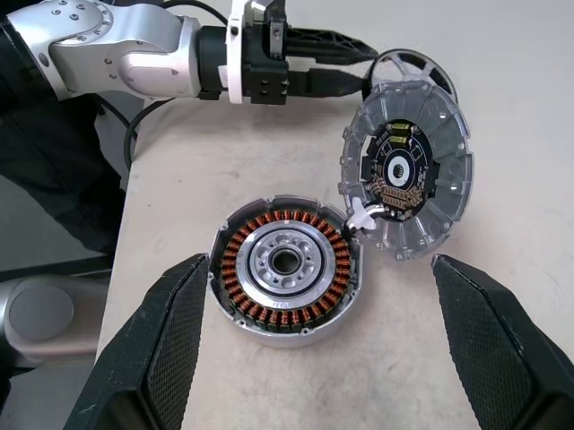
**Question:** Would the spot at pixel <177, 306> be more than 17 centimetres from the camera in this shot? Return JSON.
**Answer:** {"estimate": false}

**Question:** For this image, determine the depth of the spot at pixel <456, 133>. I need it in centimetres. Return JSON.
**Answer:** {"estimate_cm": 14.4}

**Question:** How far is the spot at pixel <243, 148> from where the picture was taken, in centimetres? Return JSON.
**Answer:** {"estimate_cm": 29.9}

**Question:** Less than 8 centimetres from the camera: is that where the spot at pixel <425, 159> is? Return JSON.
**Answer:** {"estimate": false}

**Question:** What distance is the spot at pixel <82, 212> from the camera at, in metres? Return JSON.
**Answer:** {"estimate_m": 0.855}

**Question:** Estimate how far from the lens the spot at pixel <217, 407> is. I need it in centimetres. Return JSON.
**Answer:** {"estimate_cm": 18.1}

